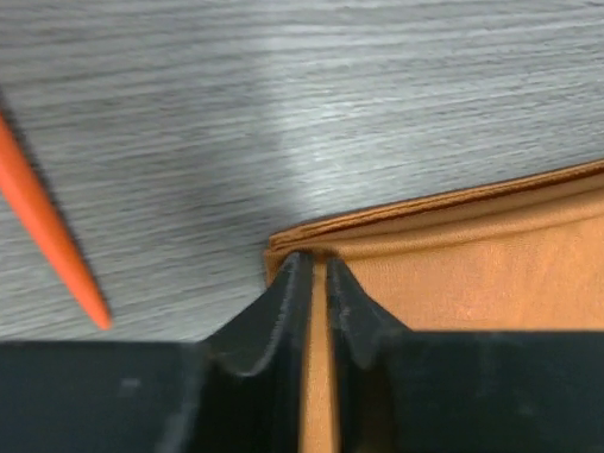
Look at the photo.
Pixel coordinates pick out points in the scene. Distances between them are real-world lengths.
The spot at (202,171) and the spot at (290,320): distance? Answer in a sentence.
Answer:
As the crow flies, the spot at (202,171) to the spot at (290,320) is 0.06 m.
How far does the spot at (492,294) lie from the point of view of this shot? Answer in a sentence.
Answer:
Seen from the camera, the spot at (492,294) lies at a depth of 0.19 m.
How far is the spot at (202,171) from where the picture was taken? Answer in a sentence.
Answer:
Judging by eye, the spot at (202,171) is 0.13 m from the camera.
